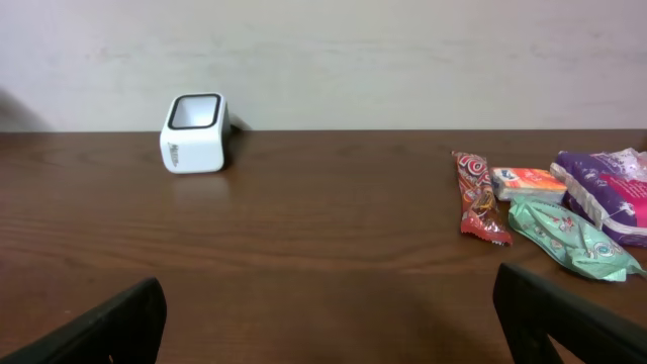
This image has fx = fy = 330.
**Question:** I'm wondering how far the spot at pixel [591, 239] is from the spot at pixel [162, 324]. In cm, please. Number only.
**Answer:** 35.5

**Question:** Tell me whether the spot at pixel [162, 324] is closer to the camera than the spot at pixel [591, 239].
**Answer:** Yep.

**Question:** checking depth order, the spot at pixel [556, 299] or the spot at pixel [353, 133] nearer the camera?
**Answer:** spot at pixel [556, 299]

